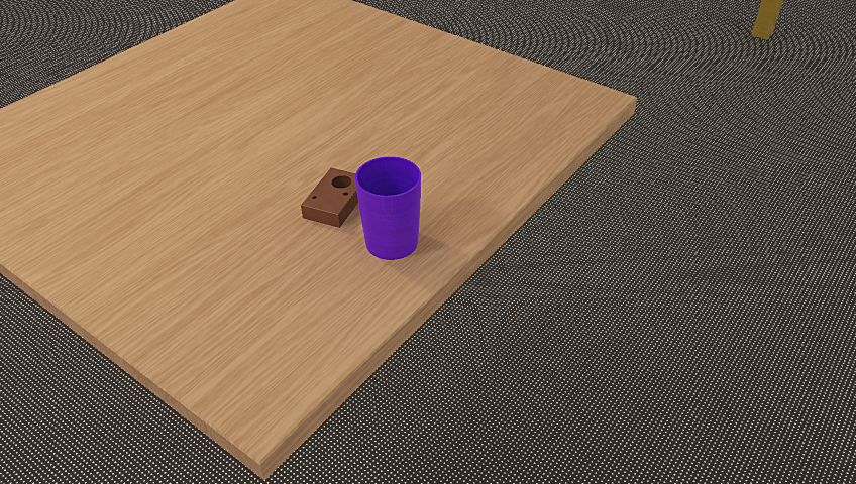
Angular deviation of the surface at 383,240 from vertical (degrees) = 4
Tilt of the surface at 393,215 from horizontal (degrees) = 87
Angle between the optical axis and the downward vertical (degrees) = 48
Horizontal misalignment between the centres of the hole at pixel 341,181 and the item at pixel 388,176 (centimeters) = 10.7
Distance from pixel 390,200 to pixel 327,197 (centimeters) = 14.1
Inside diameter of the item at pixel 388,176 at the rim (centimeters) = 6.6
